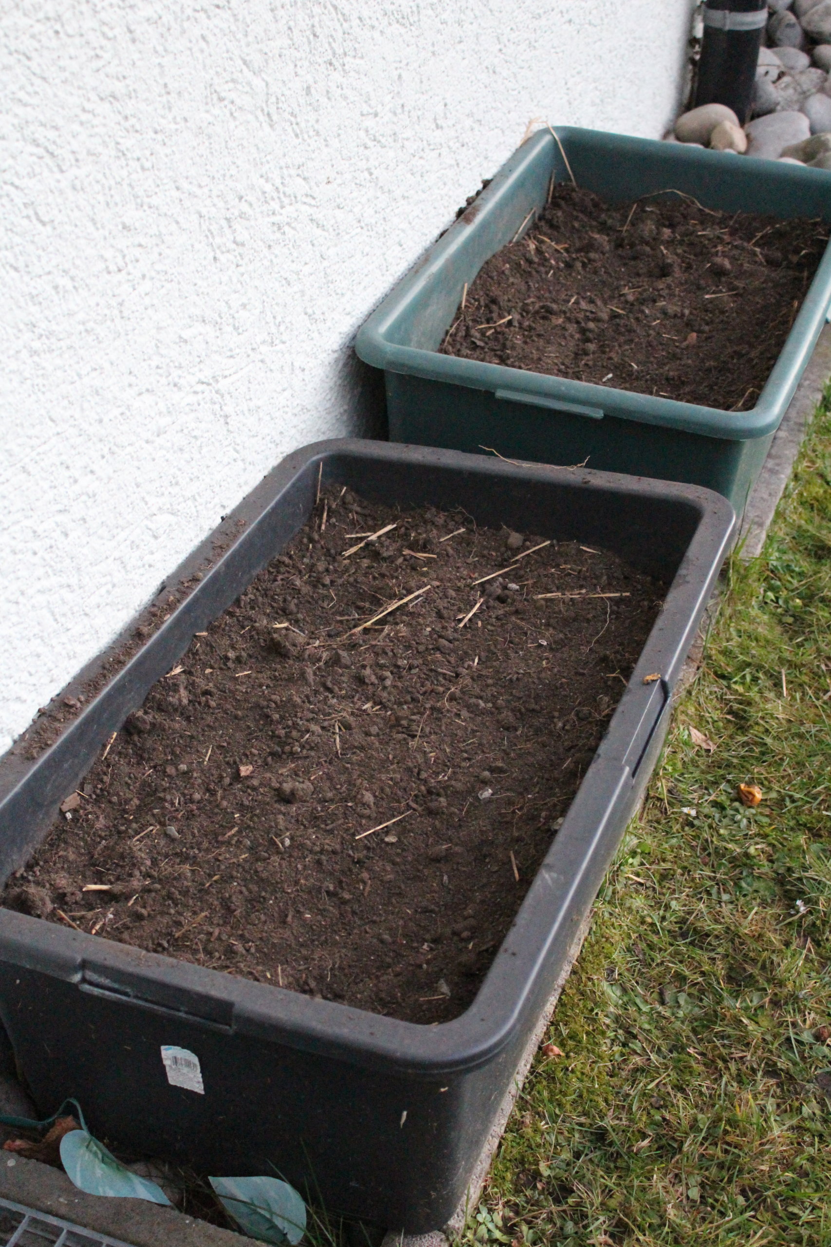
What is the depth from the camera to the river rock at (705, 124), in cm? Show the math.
Edge pixels: (678, 140), (729, 107)
Actual size across the line of sight ~ 20.6 cm
Apparent size = sqrt((729 - 678)**2 + (140 - 107)**2) = 61 px
Focal length ~ 1220 px
Depth = focal length * actual size / apparent size = 1220 * 20.6 / 61 = 412.0 cm
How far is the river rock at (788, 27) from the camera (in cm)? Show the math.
Edge pixels: (766, 33), (804, 33)
Actual size across the line of sight ~ 14.6 cm
Apparent size = 804 - 766 = 38 px
Depth = focal length * actual size / apparent size = 1220 * 14.6 / 38 = 468.7 cm
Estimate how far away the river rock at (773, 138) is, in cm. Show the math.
Edge pixels: (745, 131), (810, 131)
Actual size across the line of sight ~ 22.2 cm
Apparent size = 810 - 745 = 65 px
Depth = focal length * actual size / apparent size = 1220 * 22.2 / 65 = 416.7 cm
